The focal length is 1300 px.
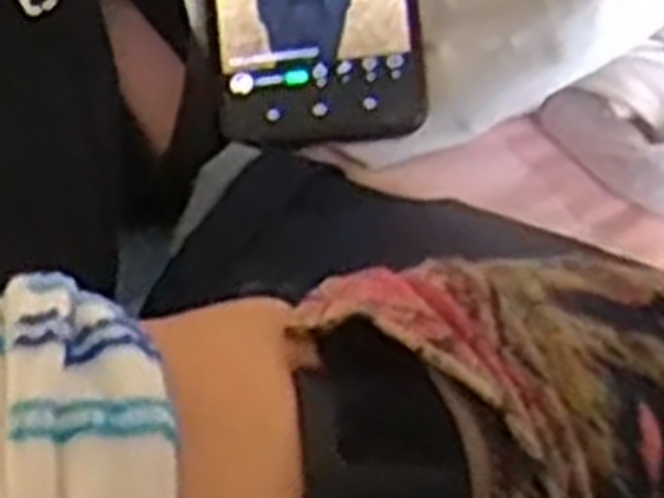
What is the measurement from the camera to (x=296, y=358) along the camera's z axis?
0.263m

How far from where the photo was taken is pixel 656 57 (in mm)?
489

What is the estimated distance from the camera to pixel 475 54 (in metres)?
0.479

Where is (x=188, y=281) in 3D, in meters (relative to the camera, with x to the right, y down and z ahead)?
(-0.053, 0.012, 0.470)

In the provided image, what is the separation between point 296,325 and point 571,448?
57 millimetres

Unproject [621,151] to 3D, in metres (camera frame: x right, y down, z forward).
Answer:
(0.105, -0.036, 0.495)

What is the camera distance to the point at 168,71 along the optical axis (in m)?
0.480

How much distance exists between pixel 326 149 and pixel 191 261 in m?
0.066

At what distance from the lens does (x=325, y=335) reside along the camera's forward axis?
26.2cm

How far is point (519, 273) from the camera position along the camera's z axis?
28.1cm

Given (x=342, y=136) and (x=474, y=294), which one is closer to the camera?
(x=474, y=294)

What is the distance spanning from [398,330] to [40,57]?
23.7 cm

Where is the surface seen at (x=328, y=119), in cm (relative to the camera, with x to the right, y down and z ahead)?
(-0.2, -4.7, 47.8)

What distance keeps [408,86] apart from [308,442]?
0.830ft

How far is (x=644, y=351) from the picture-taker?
0.268 meters

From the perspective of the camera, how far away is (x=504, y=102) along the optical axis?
1.574ft

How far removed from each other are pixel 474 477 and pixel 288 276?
9.13 inches

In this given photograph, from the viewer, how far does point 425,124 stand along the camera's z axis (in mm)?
486

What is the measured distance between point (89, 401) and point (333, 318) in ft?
0.180
